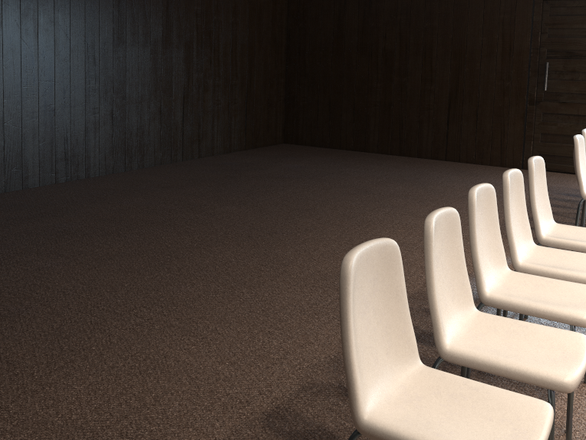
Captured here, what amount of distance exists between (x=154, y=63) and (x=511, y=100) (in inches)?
192

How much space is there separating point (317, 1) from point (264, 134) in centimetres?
231

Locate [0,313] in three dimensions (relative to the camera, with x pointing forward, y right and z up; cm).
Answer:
(375, -162, -51)

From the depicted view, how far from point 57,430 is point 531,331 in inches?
72.1

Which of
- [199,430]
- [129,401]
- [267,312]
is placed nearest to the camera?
[199,430]

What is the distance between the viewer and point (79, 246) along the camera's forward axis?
505 cm

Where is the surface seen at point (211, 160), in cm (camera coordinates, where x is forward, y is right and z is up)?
(930, -114, 83)

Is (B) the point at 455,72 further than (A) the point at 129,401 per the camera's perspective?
Yes

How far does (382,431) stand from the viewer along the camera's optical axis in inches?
74.8

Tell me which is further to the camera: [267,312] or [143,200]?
[143,200]

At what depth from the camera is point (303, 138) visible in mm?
11105

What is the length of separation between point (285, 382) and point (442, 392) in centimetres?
114

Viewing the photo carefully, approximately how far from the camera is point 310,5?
10.6 metres

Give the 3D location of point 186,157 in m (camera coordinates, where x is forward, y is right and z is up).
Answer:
(9.17, -1.46, 0.85)

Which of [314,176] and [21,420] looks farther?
[314,176]

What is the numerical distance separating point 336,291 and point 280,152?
6.13 meters

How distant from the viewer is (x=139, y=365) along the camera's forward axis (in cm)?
323

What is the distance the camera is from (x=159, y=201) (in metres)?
6.63

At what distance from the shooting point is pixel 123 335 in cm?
355

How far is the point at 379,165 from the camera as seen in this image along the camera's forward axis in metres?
9.33

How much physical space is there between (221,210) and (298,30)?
5399mm

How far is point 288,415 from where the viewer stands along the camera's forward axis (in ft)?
9.41

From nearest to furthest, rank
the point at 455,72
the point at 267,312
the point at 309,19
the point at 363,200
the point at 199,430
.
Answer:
the point at 199,430 < the point at 267,312 < the point at 363,200 < the point at 455,72 < the point at 309,19
